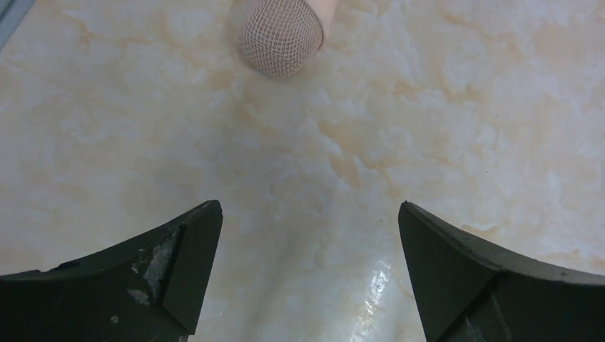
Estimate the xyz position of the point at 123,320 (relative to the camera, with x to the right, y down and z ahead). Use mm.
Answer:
(-44, 36, 73)

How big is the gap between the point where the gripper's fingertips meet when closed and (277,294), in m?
0.066

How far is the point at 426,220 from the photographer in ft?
0.380

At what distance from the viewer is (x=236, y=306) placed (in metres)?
0.178

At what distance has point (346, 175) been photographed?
0.200 m

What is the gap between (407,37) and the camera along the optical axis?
0.723 ft

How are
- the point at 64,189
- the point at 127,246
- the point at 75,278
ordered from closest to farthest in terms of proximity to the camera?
the point at 75,278, the point at 127,246, the point at 64,189

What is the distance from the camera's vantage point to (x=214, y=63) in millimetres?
194

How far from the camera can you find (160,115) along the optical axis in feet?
0.604

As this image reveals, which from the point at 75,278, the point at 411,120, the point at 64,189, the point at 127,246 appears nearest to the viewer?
the point at 75,278

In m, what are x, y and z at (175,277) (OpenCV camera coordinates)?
(-0.043, 0.035, 0.100)

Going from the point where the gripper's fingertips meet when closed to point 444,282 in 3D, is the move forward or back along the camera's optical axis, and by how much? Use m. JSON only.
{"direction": "back", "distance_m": 0.050}

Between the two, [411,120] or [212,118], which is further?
[411,120]

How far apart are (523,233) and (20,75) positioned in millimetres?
336

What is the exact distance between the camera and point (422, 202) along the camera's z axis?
20.7 centimetres

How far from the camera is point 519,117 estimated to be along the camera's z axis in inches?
9.07

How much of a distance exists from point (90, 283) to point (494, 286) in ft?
0.291

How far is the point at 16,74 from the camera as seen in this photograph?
17.3 cm

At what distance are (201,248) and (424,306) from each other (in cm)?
9.0

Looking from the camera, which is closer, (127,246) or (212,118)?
(127,246)

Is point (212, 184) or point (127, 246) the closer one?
point (127, 246)

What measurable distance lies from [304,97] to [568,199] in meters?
0.213

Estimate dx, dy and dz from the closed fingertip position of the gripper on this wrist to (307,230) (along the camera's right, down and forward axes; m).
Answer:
(0.000, 0.018, 0.042)

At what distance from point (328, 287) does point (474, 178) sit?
0.128 m

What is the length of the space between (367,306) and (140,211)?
0.482ft

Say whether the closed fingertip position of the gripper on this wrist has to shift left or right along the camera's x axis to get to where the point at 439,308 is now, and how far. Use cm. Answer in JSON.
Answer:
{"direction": "right", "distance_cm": 4.4}

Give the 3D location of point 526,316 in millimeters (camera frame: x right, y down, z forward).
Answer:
(44, 29, 61)
